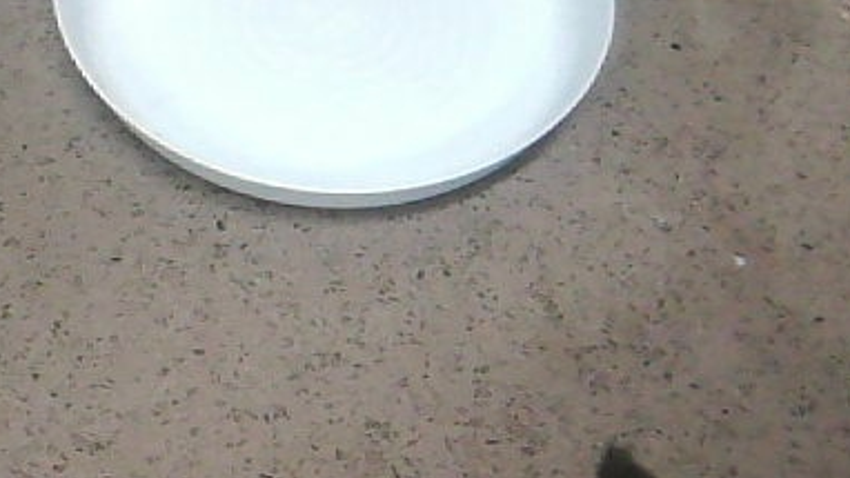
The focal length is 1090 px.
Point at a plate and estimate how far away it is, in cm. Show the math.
Location: (343, 14)
Endpoints: (56, 13), (613, 13)
Size in pixels = 613 - 56 = 557 px
Real size ≈ 17.9 cm
Distance = focal length · real size / size in pixels = 1090 · 17.9 / 557 = 35.0 cm
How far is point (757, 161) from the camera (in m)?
0.348
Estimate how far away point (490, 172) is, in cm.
33.1
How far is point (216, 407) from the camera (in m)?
0.296
